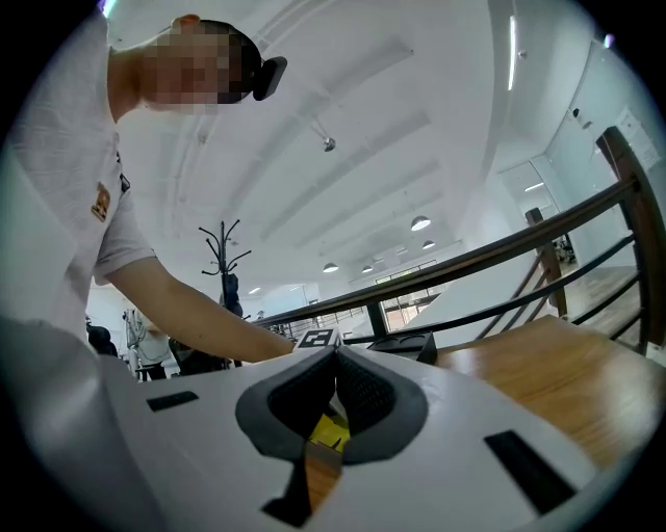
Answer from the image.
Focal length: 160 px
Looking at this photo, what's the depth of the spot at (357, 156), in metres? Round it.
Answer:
3.3 metres
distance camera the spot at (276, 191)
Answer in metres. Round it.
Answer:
3.8 metres
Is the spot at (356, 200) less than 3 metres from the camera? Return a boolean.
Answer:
false
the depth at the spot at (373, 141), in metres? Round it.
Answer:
3.0 metres
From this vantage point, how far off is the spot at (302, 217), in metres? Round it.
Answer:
5.1 metres
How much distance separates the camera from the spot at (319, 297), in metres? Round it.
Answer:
7.5 metres
